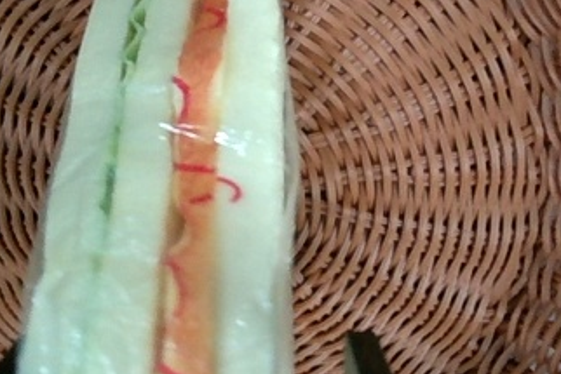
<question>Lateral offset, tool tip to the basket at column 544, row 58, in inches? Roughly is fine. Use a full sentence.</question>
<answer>The side offset from the fingertips to the basket at column 544, row 58 works out to 4 inches to the right.</answer>
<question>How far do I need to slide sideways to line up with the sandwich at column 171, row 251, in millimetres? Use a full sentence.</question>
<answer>Centering the tool tip on the sandwich at column 171, row 251 calls for a sideways translation of 11 millimetres to the left.</answer>
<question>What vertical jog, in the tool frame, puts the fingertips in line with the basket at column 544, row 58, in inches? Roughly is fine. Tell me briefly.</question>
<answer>It's 3 inches up in the gripper's frame.</answer>
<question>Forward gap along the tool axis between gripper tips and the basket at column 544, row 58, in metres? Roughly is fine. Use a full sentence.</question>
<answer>Only counting the approach direction, the basket at column 544, row 58 is forward of the fingertip plane by 0.05 metres.</answer>
